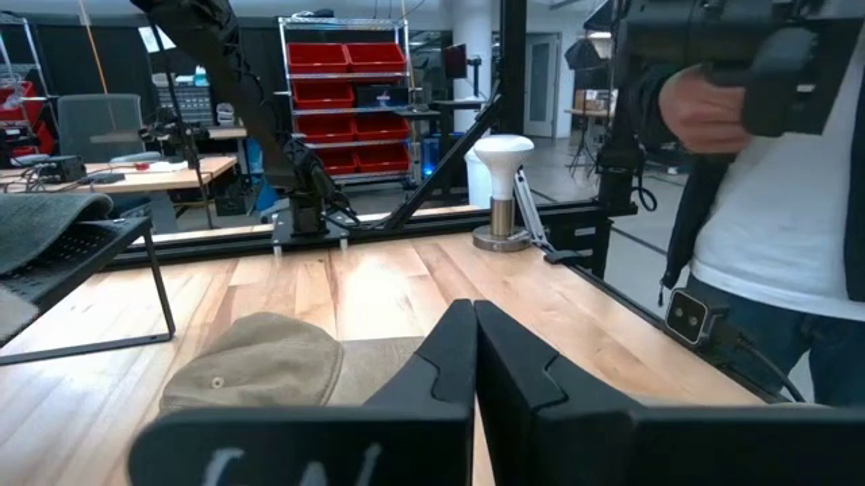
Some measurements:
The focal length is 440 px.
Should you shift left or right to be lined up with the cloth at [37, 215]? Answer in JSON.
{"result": "left"}
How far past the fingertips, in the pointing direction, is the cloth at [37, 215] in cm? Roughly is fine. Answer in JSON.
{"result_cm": 23}
